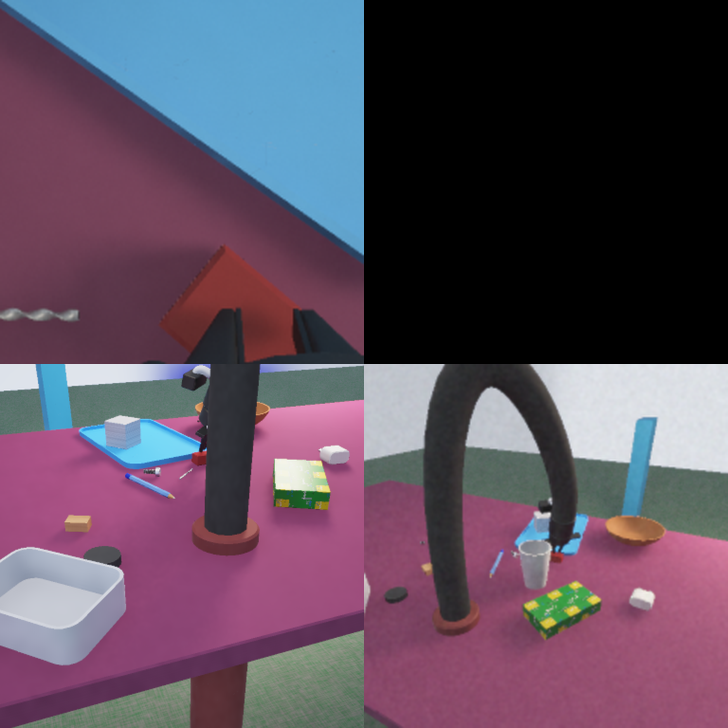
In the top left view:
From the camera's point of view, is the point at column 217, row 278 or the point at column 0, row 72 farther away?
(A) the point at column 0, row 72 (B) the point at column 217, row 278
A
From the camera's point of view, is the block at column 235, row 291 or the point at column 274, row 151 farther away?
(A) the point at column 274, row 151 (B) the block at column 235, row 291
A
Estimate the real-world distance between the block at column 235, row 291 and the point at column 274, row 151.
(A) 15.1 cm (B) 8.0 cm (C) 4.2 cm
C
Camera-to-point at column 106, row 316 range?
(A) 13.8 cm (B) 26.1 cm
A
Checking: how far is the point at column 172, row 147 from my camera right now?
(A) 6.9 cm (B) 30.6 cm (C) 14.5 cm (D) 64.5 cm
C
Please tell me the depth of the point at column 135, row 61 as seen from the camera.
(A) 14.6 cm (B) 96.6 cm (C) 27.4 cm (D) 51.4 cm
A
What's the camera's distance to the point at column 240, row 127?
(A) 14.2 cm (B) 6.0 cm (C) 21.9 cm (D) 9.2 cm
A
